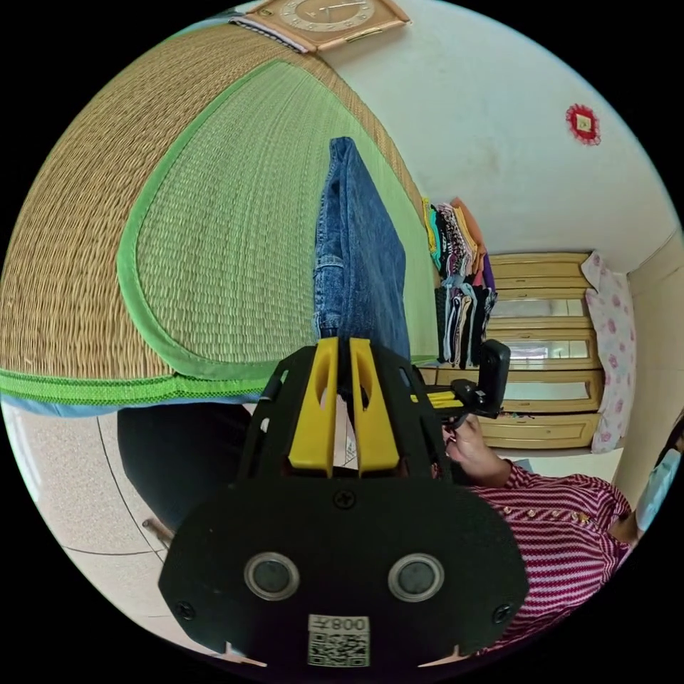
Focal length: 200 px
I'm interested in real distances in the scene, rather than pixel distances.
> From the point at (451, 243), how far is the point at (501, 322)?
104.1 cm
> So how far is the point at (298, 469) from the point at (180, 234)?
15.9 cm
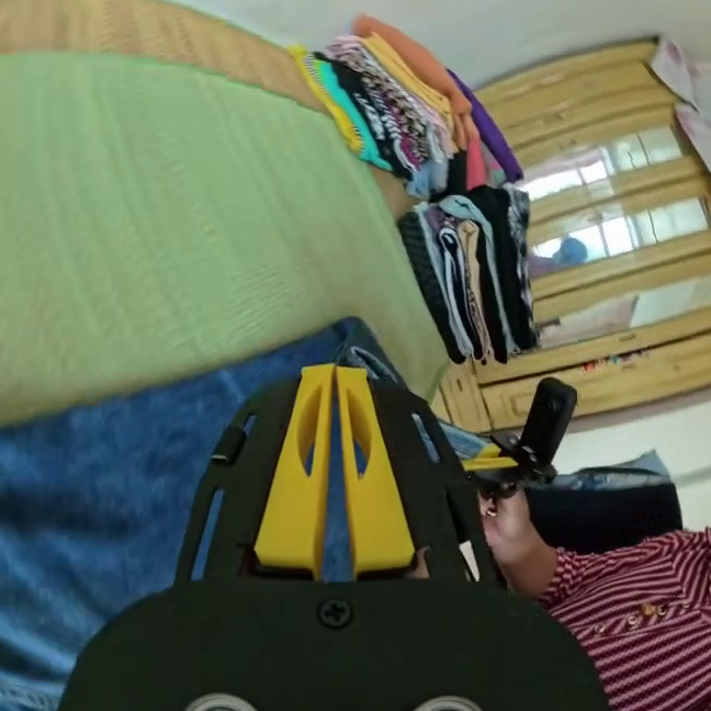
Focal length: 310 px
> From the point at (328, 215), how far is the point at (414, 195)?
57.2 cm
> So how far is the point at (156, 478) from the point at (367, 149)?
77.9 cm
